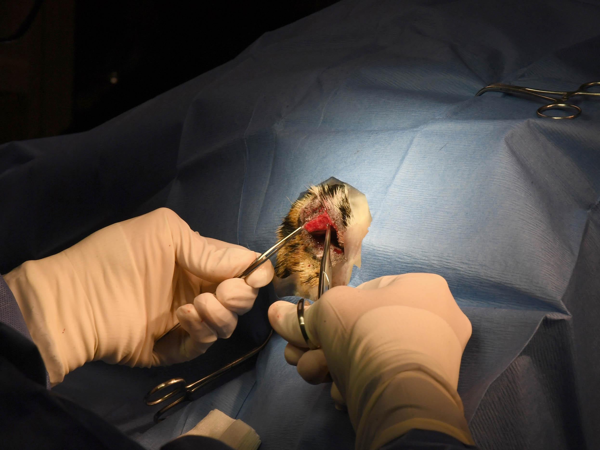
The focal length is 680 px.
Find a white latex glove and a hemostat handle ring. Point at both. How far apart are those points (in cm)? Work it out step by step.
White latex glove: pixel (134, 294), depth ≈ 51.2 cm
Hemostat handle ring: pixel (303, 324), depth ≈ 44.2 cm
Difference in the image plane ≈ 12.7 cm
Depth difference = 51.2 − 44.2 = 7.0 cm
Distance = √(difference in the image plane² + depth difference²) = √(12.7² + 7.0²) = 14.5 cm
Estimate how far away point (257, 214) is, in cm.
57.7
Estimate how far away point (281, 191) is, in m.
0.569
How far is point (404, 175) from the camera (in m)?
0.509
